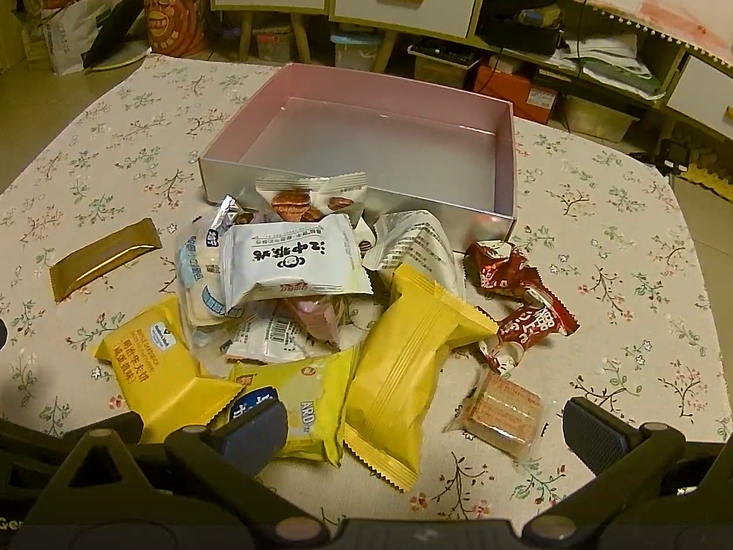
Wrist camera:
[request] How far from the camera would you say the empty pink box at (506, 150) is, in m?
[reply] 0.396 m
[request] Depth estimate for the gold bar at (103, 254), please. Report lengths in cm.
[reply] 27.8 cm
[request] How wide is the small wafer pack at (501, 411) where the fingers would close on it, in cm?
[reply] 4.7 cm
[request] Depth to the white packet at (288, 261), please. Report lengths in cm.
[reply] 22.9 cm
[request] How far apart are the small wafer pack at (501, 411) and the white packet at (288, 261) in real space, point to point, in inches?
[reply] 5.8 in
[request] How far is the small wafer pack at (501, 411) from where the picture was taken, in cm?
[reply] 24.6 cm
